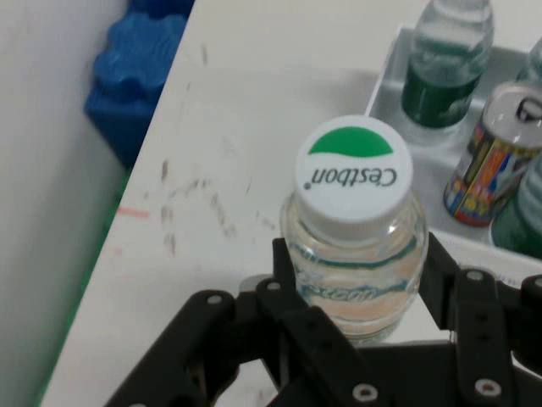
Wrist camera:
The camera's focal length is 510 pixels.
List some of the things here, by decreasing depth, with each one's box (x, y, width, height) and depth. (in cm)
white tray: [366, 27, 160, 218], 48.8 cm
colorful metal can: [444, 82, 98, 144], 34.4 cm

